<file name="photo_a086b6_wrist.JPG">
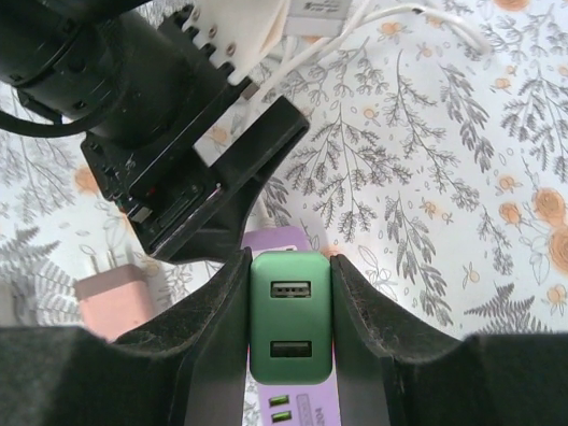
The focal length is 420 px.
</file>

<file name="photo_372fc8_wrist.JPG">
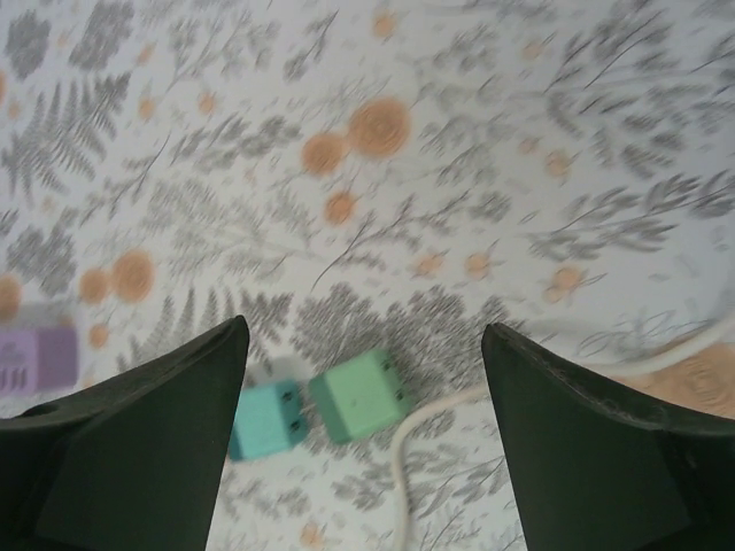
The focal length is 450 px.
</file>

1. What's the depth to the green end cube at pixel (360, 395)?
Around 246 mm
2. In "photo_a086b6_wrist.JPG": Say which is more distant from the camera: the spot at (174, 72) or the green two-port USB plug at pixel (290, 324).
The spot at (174, 72)
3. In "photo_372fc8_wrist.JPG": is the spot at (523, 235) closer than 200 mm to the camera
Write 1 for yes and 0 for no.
0
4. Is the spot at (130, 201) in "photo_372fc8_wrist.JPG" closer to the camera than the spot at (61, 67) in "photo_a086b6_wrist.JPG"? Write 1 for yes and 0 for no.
0
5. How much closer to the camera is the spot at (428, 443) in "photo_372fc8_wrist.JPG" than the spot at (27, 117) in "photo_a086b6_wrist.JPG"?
85 mm
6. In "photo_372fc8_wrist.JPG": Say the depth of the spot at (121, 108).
Around 357 mm
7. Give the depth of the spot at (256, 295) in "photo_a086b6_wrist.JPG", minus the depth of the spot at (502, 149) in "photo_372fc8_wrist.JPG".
-127 mm
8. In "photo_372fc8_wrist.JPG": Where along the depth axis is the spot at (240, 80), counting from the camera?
Around 319 mm
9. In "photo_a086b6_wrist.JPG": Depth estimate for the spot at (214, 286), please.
Around 108 mm
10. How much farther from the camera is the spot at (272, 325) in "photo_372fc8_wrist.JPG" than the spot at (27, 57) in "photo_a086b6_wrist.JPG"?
149 mm
